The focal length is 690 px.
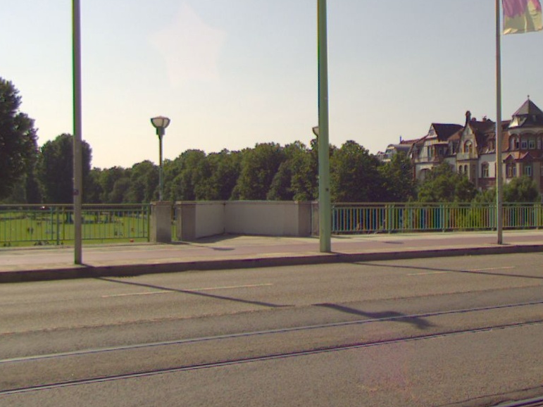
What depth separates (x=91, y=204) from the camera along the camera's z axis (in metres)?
19.3

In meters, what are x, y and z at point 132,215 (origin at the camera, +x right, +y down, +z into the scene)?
(-3.88, 0.30, 19.83)

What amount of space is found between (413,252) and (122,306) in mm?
10168

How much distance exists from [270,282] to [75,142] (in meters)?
5.62

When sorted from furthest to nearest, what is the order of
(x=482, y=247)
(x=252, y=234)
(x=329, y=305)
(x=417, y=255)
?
(x=252, y=234), (x=482, y=247), (x=417, y=255), (x=329, y=305)

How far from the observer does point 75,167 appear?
1457 cm

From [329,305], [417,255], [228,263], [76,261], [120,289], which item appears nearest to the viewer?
[329,305]

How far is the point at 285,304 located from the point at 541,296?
3444mm

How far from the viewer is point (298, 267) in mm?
14167

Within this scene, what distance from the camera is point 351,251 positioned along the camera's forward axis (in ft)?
56.0

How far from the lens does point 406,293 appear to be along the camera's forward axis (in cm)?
913

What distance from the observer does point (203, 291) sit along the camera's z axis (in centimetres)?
1075

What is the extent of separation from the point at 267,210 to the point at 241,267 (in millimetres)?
8207

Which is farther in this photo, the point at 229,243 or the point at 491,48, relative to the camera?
the point at 491,48

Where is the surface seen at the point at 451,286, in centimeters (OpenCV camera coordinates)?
(262, 115, 996)

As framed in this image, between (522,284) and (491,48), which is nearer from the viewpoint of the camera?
(522,284)

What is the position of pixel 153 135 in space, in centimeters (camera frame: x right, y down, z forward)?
(-334, -187, 2002)

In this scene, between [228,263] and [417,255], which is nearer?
[228,263]

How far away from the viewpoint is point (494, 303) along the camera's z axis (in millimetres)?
8514

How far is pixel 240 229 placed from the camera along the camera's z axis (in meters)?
22.4

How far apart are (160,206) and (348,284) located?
997 cm

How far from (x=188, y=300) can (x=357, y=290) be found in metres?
2.59

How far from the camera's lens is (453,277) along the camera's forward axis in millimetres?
11906
